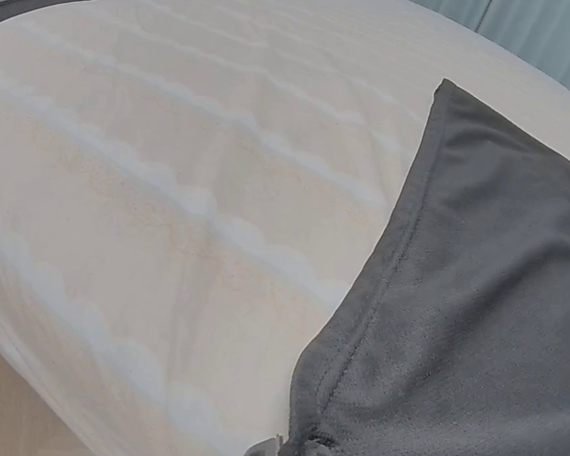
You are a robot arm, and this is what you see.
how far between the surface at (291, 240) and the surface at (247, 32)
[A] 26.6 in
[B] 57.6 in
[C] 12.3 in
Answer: C
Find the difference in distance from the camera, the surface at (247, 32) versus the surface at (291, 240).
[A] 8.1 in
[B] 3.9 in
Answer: A
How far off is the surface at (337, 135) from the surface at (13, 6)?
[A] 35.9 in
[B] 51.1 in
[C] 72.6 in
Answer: C
